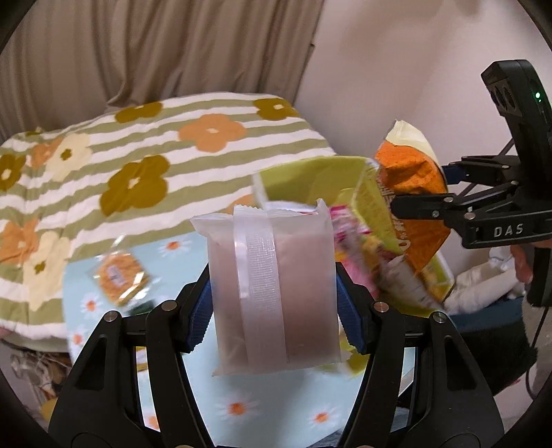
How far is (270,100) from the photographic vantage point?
1.141m

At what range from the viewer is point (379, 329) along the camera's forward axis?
0.065 m

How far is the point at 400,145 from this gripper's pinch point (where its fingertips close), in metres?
0.125

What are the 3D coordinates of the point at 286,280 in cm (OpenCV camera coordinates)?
(0.5, 3.3, 9.9)

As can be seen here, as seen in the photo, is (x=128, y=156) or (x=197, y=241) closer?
(x=197, y=241)

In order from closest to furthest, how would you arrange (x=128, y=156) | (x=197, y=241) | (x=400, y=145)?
1. (x=400, y=145)
2. (x=197, y=241)
3. (x=128, y=156)

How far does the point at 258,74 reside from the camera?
43.91 inches

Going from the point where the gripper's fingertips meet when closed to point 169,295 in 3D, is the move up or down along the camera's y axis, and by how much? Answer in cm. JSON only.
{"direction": "down", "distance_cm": 10.3}

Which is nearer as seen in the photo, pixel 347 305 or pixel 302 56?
pixel 347 305

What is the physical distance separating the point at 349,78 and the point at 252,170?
0.712 metres

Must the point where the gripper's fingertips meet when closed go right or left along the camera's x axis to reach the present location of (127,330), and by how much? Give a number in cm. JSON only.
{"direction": "left", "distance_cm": 6.1}

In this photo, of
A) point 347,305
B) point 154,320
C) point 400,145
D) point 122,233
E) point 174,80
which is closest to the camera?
point 154,320

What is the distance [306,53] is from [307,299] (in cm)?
139.8

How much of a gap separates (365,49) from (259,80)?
27.75 inches

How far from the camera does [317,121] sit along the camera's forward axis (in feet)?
3.892

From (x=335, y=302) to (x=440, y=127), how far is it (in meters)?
0.851

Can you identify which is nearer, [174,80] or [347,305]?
[347,305]

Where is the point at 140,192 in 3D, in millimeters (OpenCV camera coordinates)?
(-458, -66, 609)

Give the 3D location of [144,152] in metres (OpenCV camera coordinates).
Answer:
(-0.537, -0.245, 0.716)

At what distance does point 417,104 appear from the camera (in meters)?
0.633

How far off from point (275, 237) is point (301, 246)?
14 millimetres

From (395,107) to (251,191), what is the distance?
710 mm

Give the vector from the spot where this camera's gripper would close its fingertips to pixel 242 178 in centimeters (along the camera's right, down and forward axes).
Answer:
(-11.9, -15.5, 61.1)

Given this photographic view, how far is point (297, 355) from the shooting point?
9.3 centimetres

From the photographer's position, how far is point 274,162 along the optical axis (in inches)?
32.41

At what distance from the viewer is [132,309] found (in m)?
0.259

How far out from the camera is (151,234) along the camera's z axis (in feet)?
1.741
